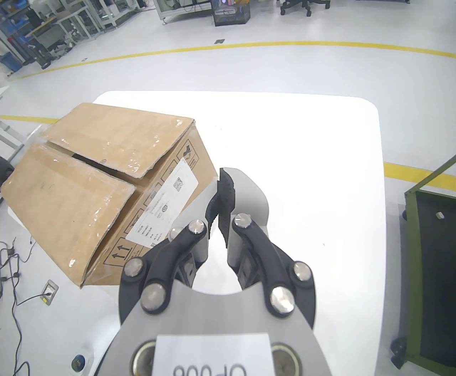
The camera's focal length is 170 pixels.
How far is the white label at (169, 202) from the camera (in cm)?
24.6
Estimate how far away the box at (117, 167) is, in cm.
22.4
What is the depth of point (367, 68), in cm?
132.7
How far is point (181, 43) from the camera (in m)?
2.234
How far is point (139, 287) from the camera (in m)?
0.064
